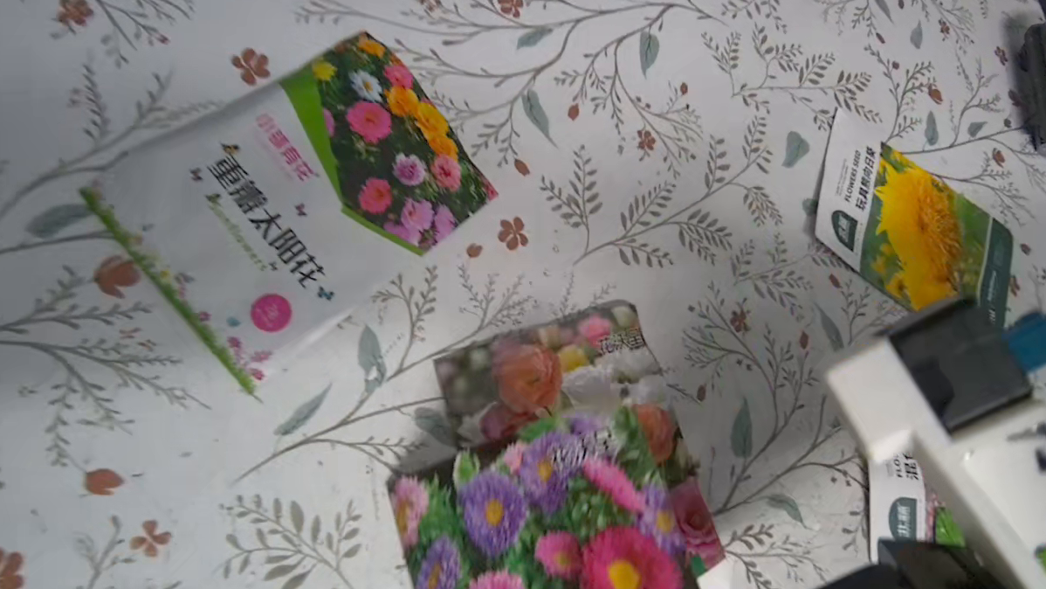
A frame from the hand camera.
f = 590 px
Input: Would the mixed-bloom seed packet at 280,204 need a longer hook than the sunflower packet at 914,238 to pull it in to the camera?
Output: no
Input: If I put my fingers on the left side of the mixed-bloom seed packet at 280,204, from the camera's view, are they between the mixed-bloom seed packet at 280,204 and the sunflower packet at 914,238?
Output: no
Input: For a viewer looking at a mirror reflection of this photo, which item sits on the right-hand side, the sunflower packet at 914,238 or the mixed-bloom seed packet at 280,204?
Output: the mixed-bloom seed packet
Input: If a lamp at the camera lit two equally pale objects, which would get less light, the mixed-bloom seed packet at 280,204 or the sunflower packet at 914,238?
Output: the sunflower packet
